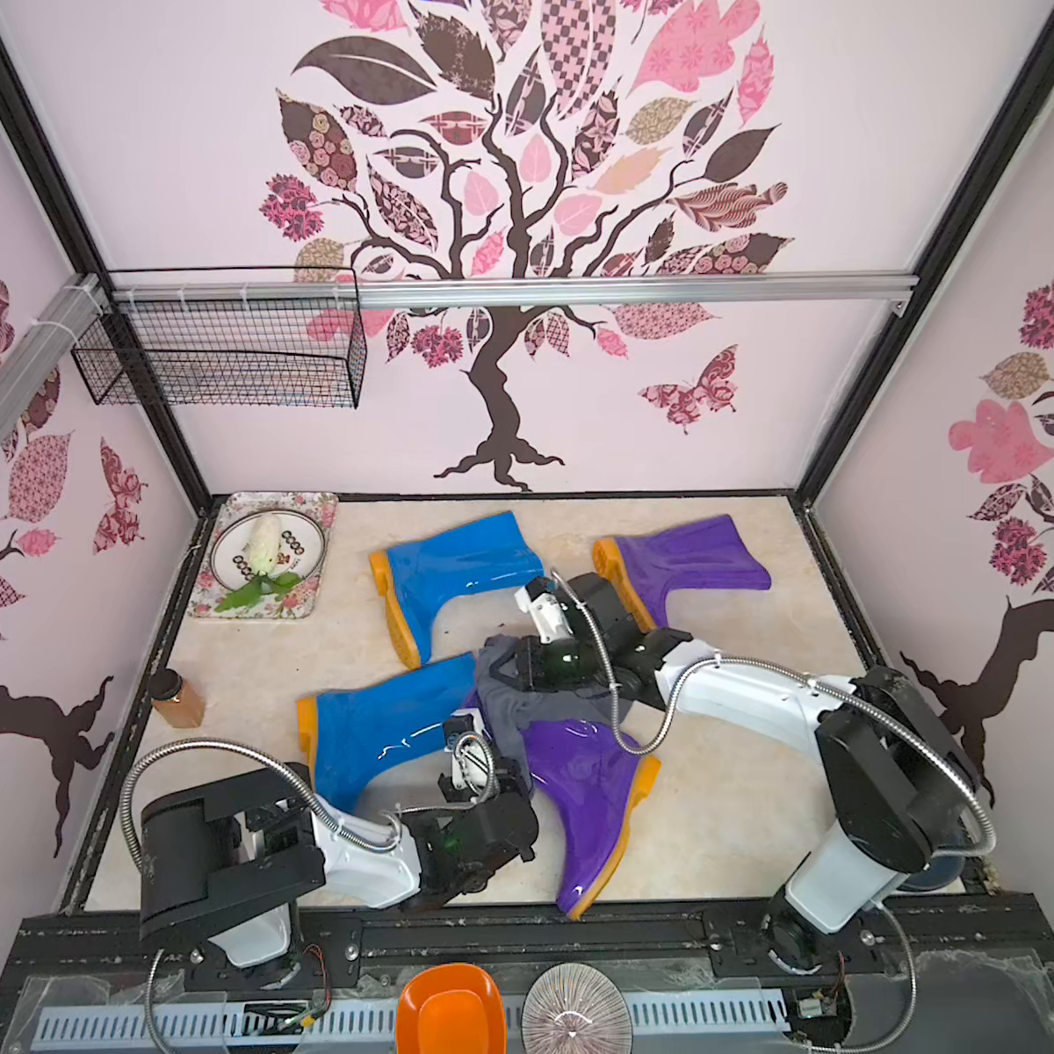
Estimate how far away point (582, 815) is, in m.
0.798
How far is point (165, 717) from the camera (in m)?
0.907
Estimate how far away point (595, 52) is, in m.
0.738
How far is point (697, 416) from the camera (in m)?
1.178
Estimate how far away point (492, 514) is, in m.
1.186
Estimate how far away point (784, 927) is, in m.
0.660
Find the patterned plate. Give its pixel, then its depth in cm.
(302, 546), 113.7 cm
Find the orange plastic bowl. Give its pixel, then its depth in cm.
(443, 1007), 71.3 cm
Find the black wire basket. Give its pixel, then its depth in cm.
(176, 340), 96.4 cm
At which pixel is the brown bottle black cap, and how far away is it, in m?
(176, 701), 0.871 m
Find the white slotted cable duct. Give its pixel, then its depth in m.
(758, 1008), 0.718 m
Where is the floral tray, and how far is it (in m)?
(264, 557), 1.082 m
